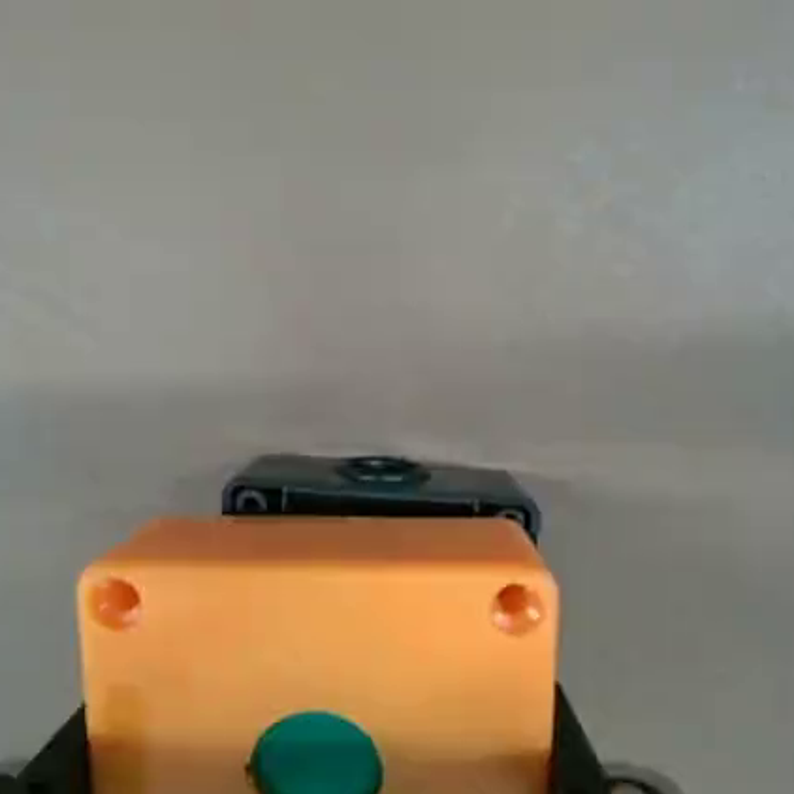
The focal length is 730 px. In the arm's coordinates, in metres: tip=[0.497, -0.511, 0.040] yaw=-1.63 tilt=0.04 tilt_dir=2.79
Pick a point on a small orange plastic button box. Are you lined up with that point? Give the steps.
Small orange plastic button box: pixel (318, 708)
Going straight down, the gripper lands at: (335, 698)
Offset right in the picture: about 0.001 m
Offset up in the picture: about 0.018 m
Picture right, in the arm's axes = (cos(yaw), sin(yaw)) = (cos(-1.63), sin(-1.63)) = (-0.059, -0.998)
Picture up, in the arm's axes = (-sin(yaw), cos(yaw)) = (0.998, -0.059)
Move = offset right * picture right + offset up * picture up = 0.001 * (-0.059, -0.998) + 0.018 * (0.998, -0.059) = (0.018, -0.002) m
New position = tip + move = (0.497, -0.511) + (0.018, -0.002) = (0.515, -0.513) m
Distance to move = sqrt(0.018^2 + (-0.002)^2) = 0.018 m
Lined up (within 0.02 m)? 0.018 < 0.02, so yes
